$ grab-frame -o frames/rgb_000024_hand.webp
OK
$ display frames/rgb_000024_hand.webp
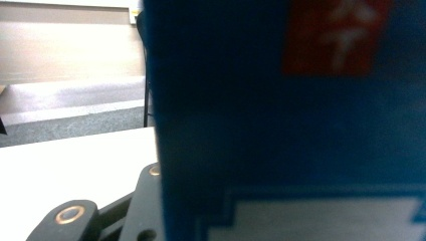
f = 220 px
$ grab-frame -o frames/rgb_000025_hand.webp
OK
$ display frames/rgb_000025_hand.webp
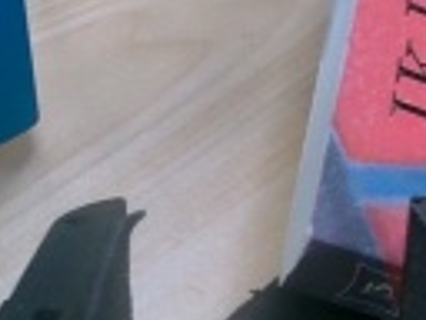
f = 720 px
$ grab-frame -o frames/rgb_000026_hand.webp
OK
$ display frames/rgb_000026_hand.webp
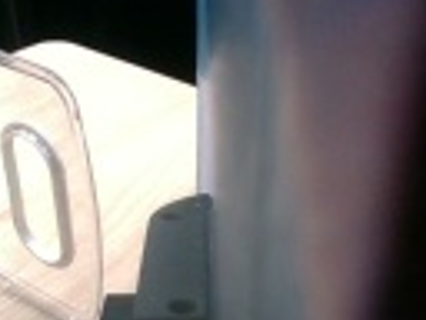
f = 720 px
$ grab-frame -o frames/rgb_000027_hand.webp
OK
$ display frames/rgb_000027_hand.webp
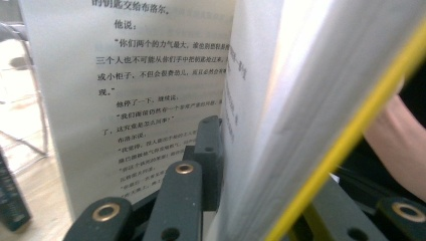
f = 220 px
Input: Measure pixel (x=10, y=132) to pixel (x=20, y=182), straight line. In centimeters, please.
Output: 8.0 cm.
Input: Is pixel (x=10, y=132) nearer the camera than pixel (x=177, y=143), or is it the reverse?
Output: Pixel (x=177, y=143).
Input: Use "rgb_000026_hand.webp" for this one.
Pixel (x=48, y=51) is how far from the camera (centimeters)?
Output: 70.7 cm.
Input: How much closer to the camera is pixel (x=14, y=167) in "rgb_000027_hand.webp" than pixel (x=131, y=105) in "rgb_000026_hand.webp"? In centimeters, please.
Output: 38.8 cm.
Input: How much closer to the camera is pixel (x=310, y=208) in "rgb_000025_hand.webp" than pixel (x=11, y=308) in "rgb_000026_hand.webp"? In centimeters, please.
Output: 29.0 cm.
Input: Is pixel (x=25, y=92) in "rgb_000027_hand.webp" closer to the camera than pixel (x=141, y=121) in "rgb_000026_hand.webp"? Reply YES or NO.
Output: YES.
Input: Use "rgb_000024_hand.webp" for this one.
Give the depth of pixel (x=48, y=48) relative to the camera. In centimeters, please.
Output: 117.3 cm.
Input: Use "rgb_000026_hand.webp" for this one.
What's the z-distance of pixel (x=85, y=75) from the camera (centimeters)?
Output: 66.6 cm.
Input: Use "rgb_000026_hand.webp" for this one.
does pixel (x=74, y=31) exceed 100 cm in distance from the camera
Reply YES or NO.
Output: YES.
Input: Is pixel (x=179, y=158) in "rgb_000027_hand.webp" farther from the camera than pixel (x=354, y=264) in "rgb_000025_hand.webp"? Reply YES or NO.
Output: YES.
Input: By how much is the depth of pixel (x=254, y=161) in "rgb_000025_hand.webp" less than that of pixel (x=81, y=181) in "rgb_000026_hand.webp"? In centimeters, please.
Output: 11.6 cm.
